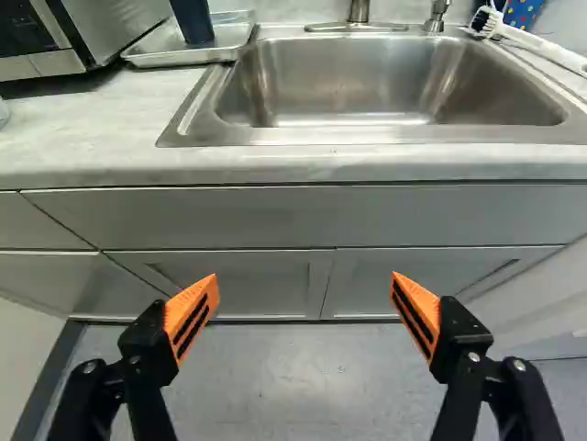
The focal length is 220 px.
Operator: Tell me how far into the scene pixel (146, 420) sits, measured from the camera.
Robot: Looks like 0.081 metres.
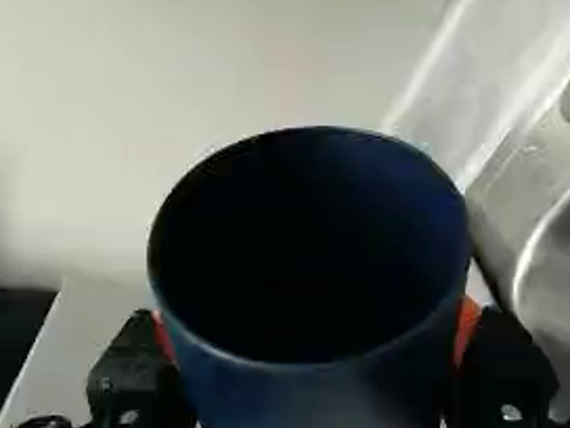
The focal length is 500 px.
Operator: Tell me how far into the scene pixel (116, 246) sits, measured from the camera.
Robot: Looks like 0.584 metres.
